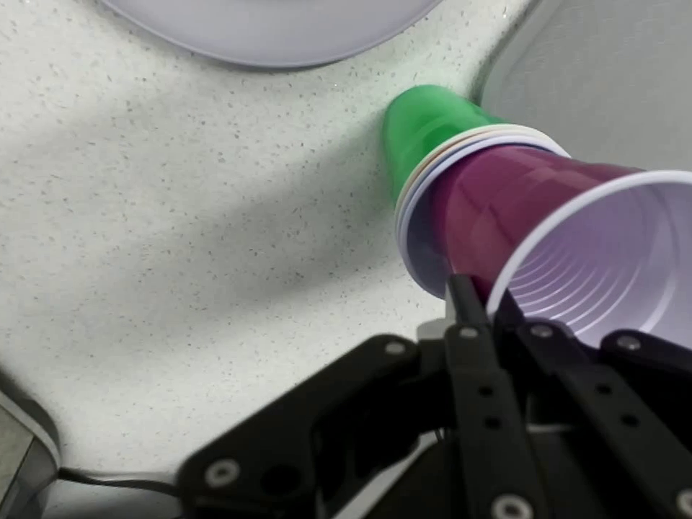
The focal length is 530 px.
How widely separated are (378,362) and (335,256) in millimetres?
296

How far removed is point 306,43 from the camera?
0.998ft

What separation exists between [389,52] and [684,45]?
0.203 m

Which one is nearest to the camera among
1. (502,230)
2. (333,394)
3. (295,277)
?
(333,394)

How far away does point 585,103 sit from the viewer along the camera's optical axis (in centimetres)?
36.0

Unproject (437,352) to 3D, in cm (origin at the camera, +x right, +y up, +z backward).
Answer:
(2.2, -2.3, -12.7)

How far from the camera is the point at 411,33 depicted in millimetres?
319

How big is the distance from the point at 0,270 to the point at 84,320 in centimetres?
6.5

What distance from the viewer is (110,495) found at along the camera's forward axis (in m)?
0.546

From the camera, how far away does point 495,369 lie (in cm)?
10.5

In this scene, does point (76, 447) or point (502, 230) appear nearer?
point (502, 230)

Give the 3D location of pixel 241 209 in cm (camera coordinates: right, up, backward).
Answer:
(-7.2, 3.5, -37.5)

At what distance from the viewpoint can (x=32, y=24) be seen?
0.294 meters

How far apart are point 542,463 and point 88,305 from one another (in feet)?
1.286

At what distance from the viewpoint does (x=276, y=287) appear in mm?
419

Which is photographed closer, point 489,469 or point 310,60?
point 489,469

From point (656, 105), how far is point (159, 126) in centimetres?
34.0

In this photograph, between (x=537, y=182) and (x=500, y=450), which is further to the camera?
(x=537, y=182)

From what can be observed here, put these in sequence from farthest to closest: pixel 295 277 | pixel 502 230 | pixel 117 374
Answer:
pixel 117 374
pixel 295 277
pixel 502 230

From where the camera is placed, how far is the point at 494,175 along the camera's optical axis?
0.183m

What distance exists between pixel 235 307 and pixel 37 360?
0.526ft

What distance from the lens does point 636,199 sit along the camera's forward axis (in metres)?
0.179

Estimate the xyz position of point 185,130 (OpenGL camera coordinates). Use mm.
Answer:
(-100, 81, -337)
